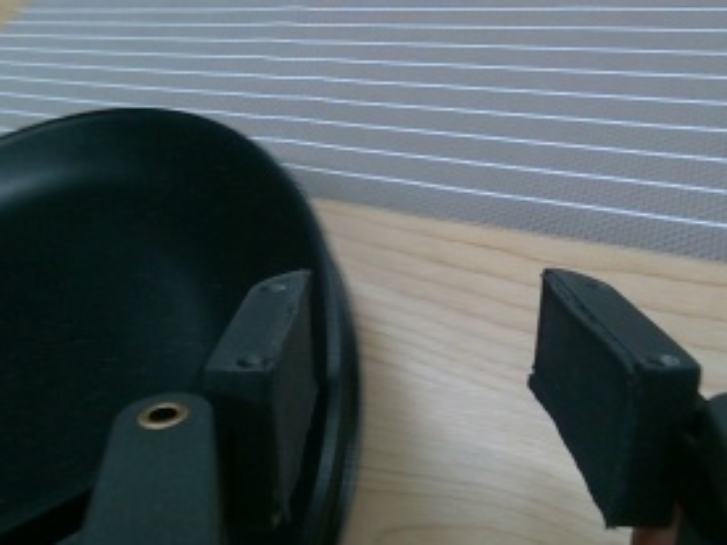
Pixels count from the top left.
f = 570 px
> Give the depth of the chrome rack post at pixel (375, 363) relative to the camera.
Not found
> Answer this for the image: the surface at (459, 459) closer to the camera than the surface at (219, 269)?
Yes
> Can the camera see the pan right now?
Yes
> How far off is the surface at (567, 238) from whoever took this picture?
Around 173 millimetres
